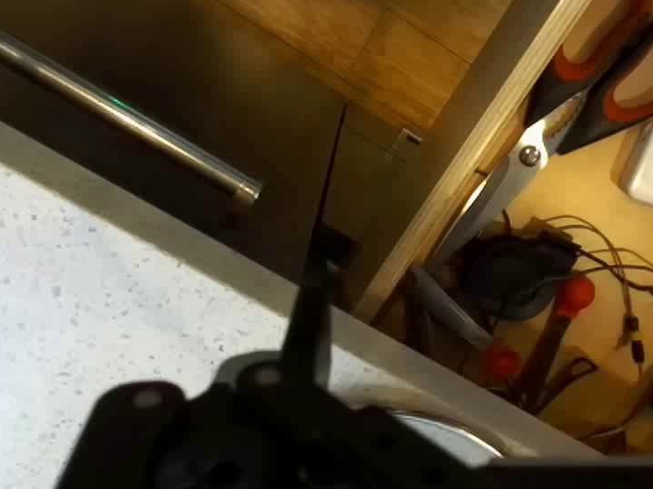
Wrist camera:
**I need to know which of the spot at x=519, y=86 and the spot at x=629, y=64 is farther from the camera.**
The spot at x=629, y=64.

**In this picture, how far from the camera is the spot at x=28, y=179?**
Approx. 26.1 cm.

**which is nearer, the spot at x=524, y=31 or the spot at x=243, y=449**
The spot at x=243, y=449.

**The spot at x=475, y=269: less than 20 cm from camera?**
No.

